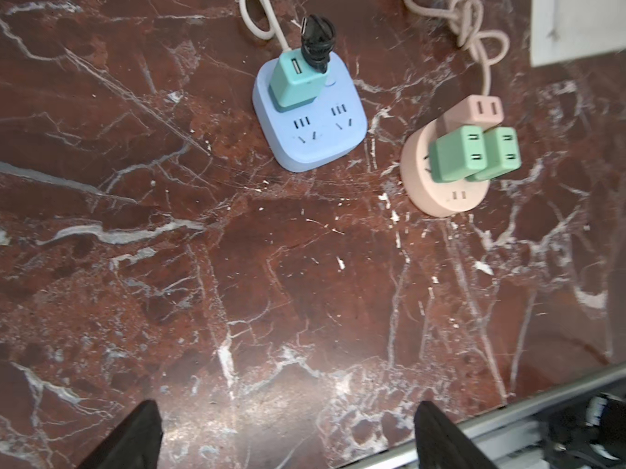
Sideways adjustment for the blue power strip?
right by 2.1 cm
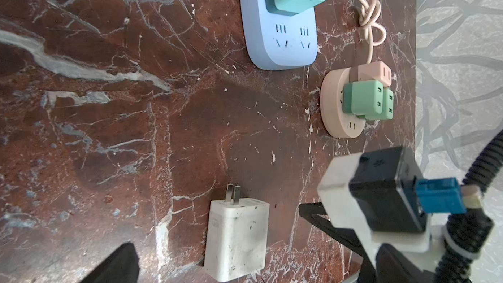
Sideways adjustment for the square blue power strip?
right by 2.4 cm
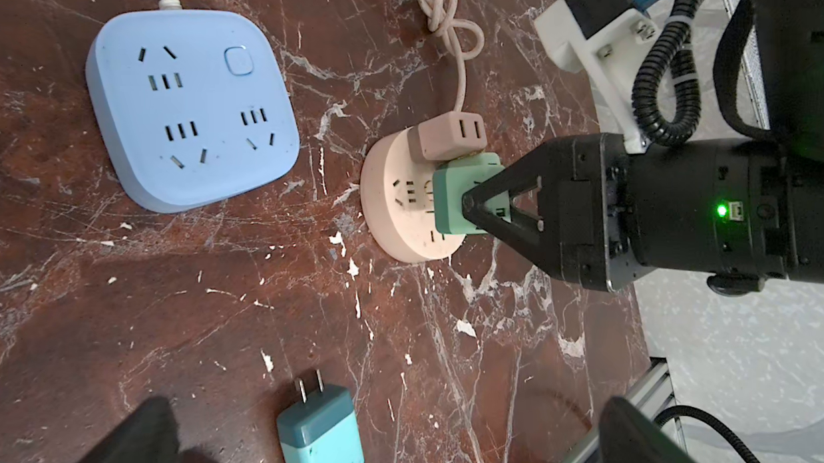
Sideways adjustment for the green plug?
right by 5.6 cm
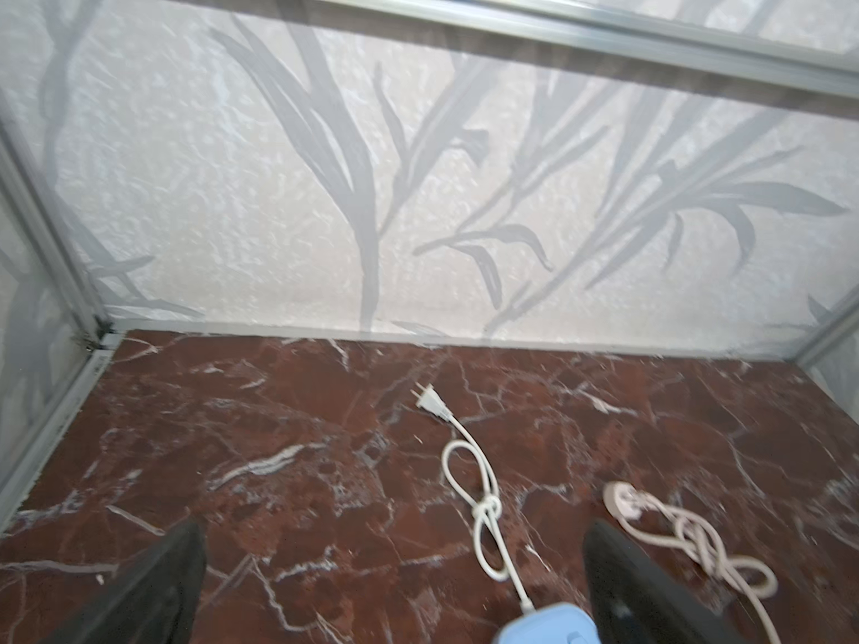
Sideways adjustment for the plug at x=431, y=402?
right by 4.8 cm
